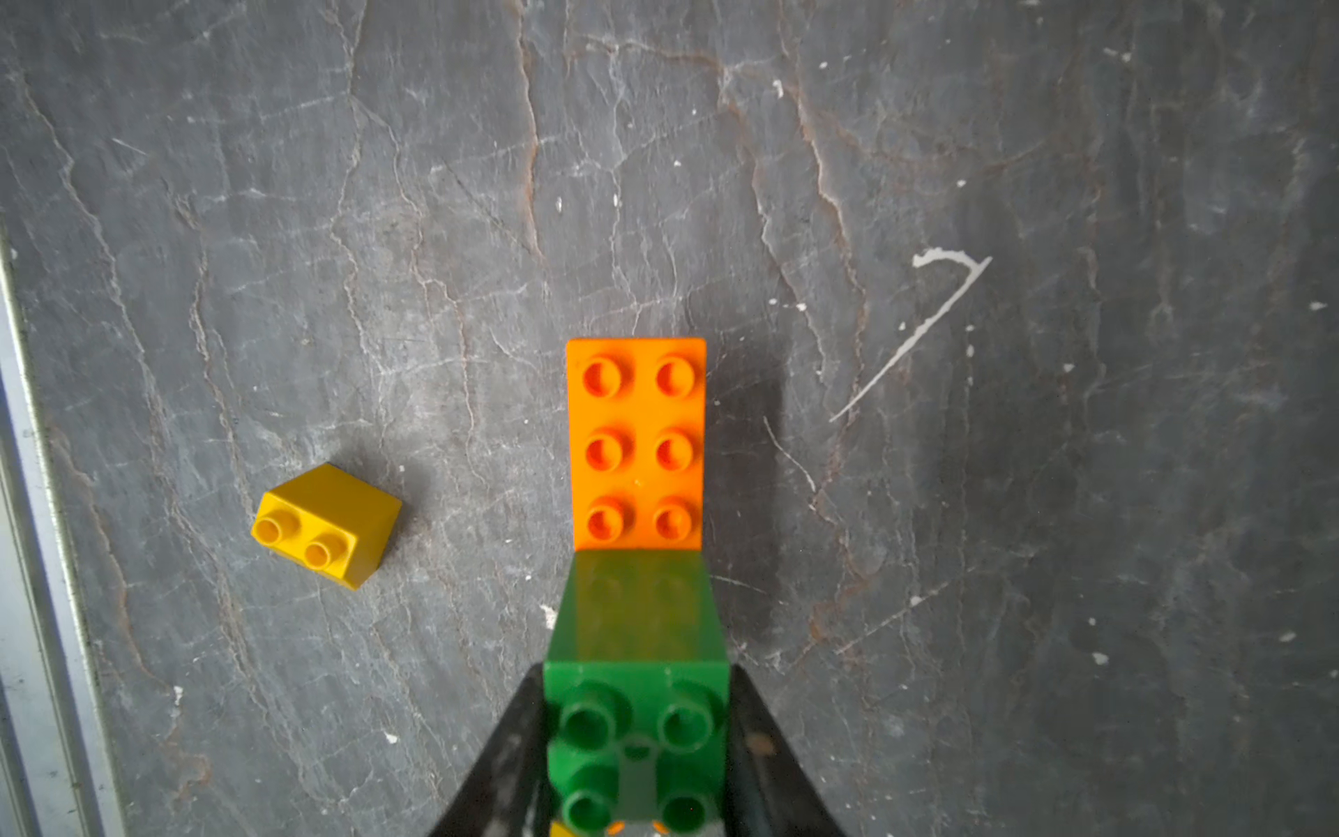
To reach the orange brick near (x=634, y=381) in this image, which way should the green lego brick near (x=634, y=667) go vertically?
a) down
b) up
b) up
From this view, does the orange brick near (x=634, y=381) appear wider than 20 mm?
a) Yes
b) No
a) Yes
